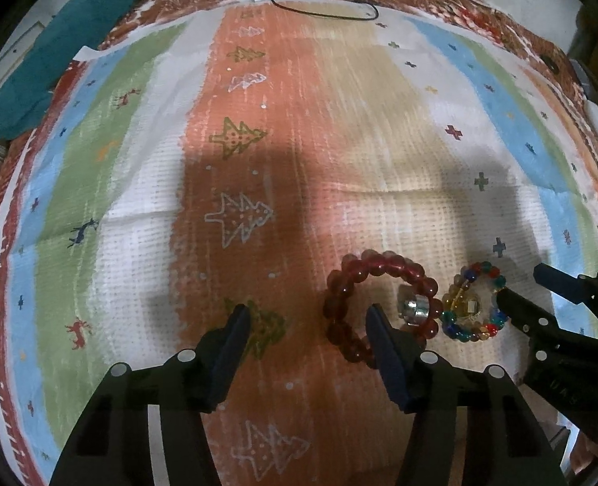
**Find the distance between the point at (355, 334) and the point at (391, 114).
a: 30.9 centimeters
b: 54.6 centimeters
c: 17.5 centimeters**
c

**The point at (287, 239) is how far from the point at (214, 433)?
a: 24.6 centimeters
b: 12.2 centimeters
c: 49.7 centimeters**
b

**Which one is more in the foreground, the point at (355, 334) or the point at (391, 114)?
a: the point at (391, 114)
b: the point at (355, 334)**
b

